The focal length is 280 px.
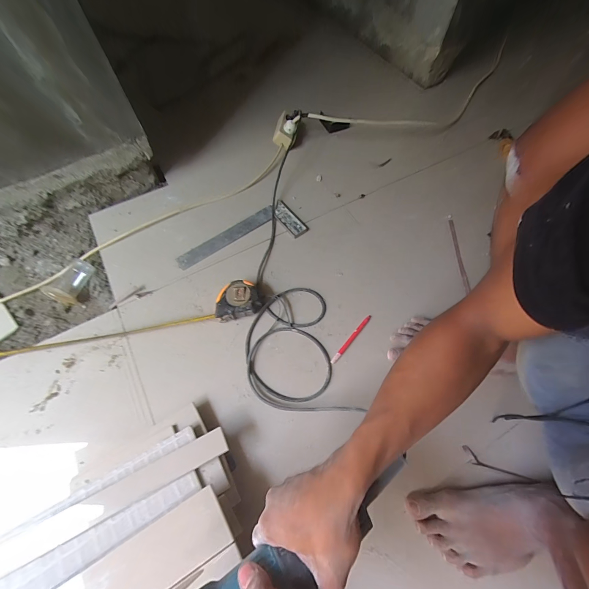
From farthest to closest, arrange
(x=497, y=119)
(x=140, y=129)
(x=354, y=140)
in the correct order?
(x=497, y=119)
(x=354, y=140)
(x=140, y=129)

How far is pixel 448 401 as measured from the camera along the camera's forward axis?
12.34 inches

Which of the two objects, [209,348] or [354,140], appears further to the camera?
[354,140]

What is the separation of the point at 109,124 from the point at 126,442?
62.0 centimetres

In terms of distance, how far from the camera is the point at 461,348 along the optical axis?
0.313 meters

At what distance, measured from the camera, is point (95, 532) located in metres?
0.409

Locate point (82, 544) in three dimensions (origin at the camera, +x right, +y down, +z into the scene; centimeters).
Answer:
(-30.2, 35.6, 40.2)

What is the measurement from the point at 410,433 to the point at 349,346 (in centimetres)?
28.2

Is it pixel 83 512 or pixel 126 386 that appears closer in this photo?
pixel 83 512

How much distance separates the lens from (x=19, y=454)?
48.1 cm

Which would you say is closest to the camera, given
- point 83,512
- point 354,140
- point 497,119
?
point 83,512

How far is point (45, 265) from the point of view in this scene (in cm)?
70.2

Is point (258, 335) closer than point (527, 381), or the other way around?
point (527, 381)

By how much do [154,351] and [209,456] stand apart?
242mm

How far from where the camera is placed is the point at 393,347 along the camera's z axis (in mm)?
566

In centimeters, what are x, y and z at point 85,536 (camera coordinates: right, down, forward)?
(-30.0, 34.9, 40.7)

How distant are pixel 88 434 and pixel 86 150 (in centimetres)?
57.3

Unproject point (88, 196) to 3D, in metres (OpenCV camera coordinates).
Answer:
(-0.511, -0.243, 0.702)

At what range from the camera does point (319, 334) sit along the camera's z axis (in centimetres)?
59.6

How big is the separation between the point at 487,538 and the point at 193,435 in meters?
0.480

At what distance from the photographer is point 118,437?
49.0cm

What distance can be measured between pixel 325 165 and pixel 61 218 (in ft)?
2.490

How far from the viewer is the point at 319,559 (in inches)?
10.09
